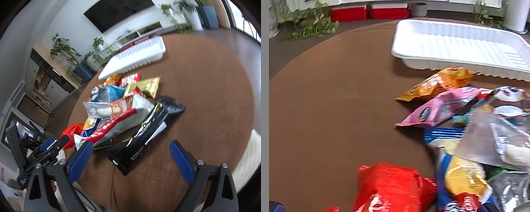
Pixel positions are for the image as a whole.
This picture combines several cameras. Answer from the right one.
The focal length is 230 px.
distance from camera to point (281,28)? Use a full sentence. From the lens, point (281,28) is about 216 cm away.
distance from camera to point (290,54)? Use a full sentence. From the lens, point (290,54) is about 183 cm away.
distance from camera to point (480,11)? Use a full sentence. From the lens, point (480,11) is about 180 cm away.
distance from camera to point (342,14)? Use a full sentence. From the lens, point (342,14) is about 200 cm away.
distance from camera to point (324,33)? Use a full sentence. From the lens, point (324,33) is about 187 cm away.
